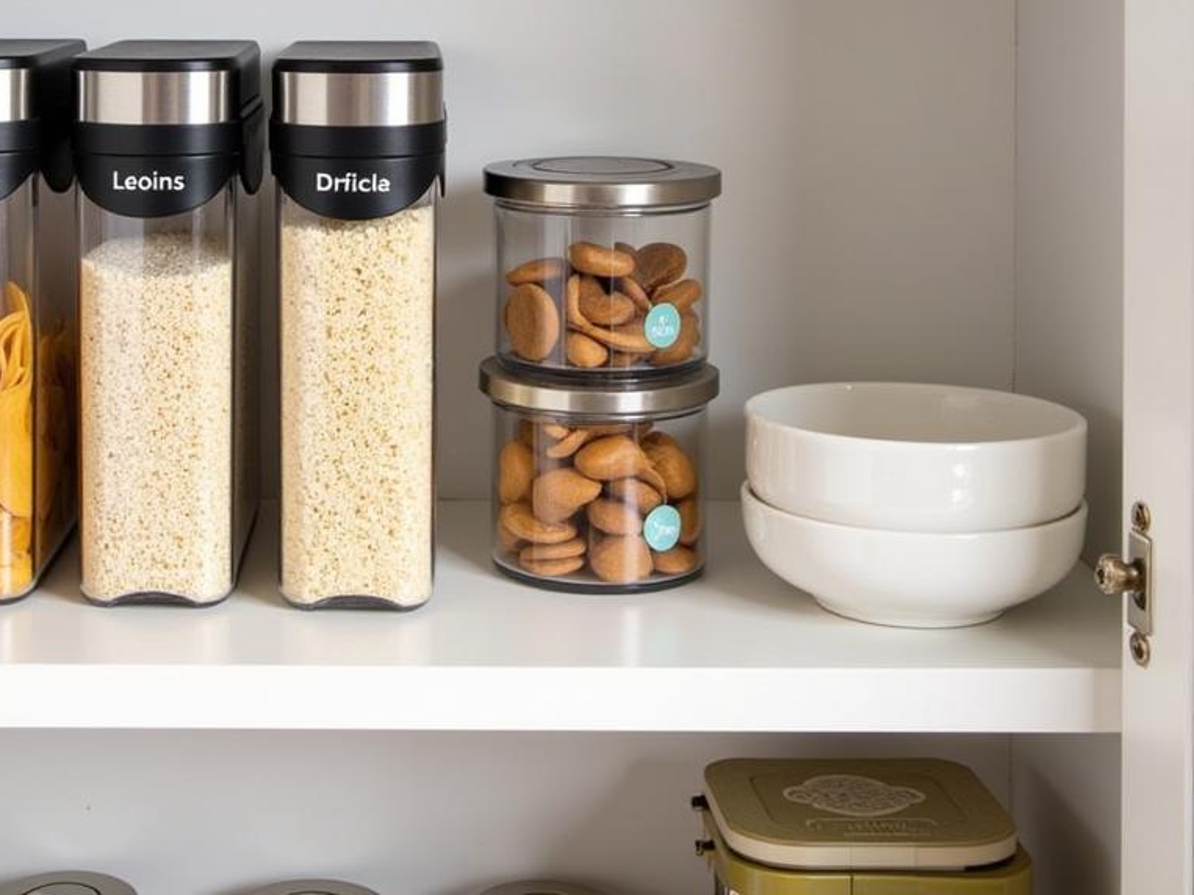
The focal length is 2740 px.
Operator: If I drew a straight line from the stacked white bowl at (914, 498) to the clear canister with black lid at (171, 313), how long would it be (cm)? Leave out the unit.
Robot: 35.1
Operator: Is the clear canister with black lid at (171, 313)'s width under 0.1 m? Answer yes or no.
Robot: yes
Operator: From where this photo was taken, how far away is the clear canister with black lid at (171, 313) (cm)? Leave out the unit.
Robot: 127.9
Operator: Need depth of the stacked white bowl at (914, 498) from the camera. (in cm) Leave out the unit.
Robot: 124.0
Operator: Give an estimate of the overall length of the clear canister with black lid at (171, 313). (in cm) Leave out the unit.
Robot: 25.9
